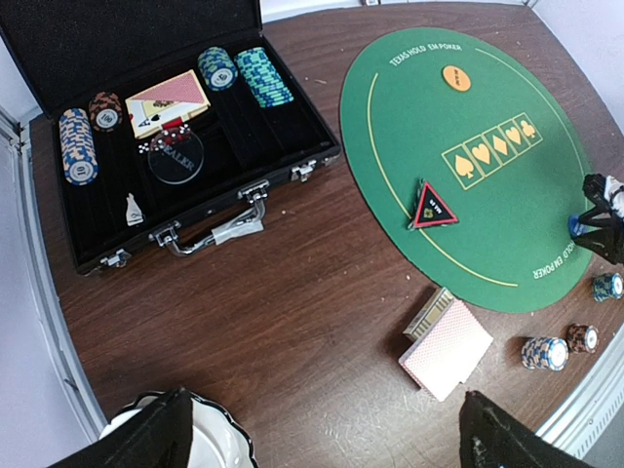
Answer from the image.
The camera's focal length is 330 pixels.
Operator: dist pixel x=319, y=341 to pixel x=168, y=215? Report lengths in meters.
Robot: Around 0.192 meters.
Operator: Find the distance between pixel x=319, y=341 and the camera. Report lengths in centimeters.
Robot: It's roughly 32.1 centimeters from the lens.
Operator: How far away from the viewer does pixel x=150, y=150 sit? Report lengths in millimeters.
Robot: Pixel x=150, y=150 sits about 306 millimeters away.
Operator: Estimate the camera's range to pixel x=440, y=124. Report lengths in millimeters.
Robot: About 410 millimeters from the camera.
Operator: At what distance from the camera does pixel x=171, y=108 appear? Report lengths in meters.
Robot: That's 0.321 meters.
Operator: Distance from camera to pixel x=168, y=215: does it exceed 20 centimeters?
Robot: yes
